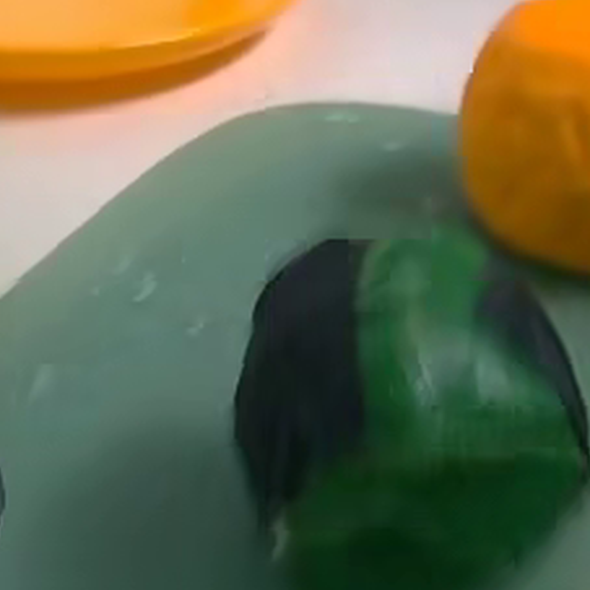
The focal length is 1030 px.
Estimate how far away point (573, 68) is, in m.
0.217
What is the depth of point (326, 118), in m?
0.299
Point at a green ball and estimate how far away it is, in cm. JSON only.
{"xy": [414, 422], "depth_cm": 13.7}
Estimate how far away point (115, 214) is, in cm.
25.5
